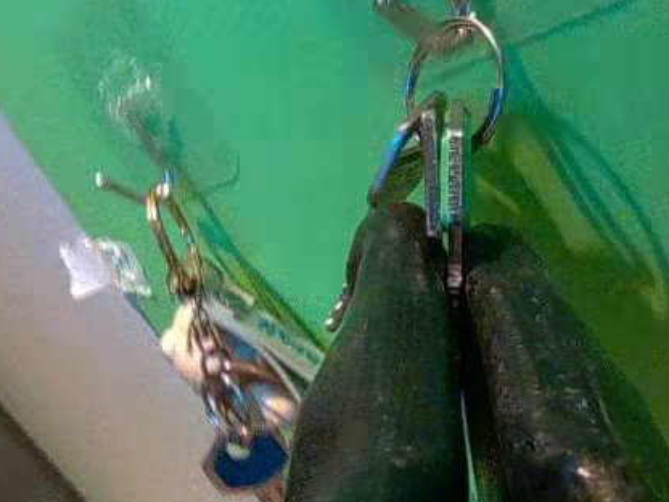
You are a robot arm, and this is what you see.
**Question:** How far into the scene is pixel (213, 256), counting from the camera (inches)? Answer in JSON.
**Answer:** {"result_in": 7.1}

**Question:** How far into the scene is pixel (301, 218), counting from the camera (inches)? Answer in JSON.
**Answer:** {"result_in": 5.8}

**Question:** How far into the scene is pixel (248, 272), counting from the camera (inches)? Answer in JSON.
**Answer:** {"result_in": 7.0}

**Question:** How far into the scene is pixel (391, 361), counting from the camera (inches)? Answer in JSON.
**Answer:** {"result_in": 2.6}

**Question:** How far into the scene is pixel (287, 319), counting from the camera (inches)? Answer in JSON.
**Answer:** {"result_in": 7.0}

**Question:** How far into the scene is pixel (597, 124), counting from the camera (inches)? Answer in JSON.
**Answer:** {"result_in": 3.5}

